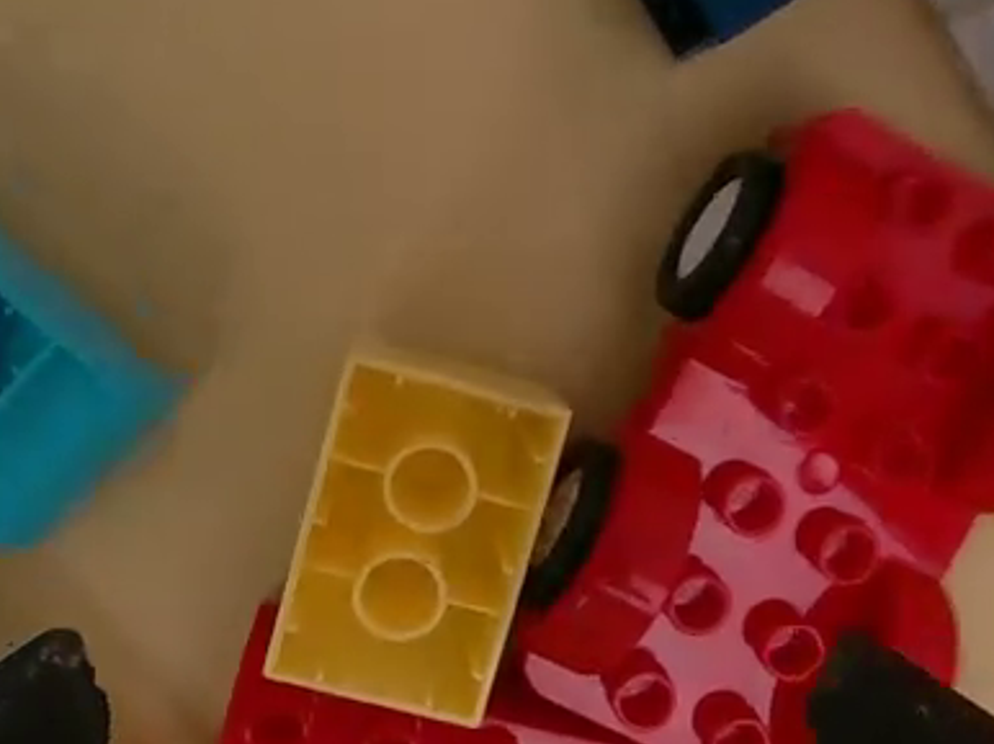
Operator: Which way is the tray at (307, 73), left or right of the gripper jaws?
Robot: Left.
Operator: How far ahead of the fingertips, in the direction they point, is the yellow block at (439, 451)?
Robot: 4.9 centimetres.
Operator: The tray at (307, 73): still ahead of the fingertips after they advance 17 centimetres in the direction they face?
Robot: No.
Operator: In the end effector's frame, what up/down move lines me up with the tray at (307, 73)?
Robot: 3.9 centimetres up.
